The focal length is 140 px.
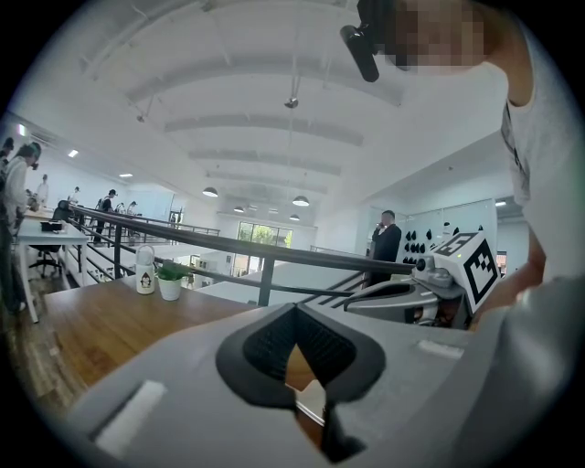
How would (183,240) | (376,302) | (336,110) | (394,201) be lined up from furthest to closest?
(394,201) → (336,110) → (183,240) → (376,302)

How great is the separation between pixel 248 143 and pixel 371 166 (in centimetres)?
318.2

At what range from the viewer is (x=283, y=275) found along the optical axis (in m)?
2.133

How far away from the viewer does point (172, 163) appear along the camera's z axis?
303.4cm

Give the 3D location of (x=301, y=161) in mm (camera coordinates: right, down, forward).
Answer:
(214, -2148, 3745)

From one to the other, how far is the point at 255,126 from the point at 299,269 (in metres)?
3.291

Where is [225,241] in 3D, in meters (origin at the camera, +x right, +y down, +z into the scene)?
(-0.383, 0.038, 0.727)

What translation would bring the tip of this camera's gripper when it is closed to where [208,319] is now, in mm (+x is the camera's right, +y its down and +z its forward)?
(-313, 251, 295)

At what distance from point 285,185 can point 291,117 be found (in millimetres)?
2547

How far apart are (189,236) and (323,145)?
11.618ft

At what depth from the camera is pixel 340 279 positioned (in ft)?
7.426

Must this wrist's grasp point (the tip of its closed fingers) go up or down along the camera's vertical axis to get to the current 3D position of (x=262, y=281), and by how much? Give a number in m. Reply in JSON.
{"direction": "down", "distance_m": 0.205}

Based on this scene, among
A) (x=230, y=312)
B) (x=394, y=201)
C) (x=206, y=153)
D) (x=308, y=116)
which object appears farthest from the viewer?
(x=206, y=153)

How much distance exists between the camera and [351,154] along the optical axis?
125.52 inches

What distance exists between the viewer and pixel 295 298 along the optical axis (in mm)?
2094

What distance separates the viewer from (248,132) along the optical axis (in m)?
2.908

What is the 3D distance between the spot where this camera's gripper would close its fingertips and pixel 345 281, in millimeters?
2416

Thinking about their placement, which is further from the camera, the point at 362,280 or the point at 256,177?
the point at 256,177

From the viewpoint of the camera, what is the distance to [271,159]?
12.600 feet

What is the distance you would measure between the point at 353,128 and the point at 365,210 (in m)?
1.930

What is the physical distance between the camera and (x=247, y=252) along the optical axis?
737 millimetres

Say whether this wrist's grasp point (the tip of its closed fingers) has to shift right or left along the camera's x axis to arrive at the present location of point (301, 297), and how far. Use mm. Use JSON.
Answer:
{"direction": "right", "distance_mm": 111}

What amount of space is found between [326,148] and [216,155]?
132.00 inches

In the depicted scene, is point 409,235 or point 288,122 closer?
point 288,122

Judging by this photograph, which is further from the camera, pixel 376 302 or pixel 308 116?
pixel 308 116

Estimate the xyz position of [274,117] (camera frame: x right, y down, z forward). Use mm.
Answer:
(-420, -2587, 2485)

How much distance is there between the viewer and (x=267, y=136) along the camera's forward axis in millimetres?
3031
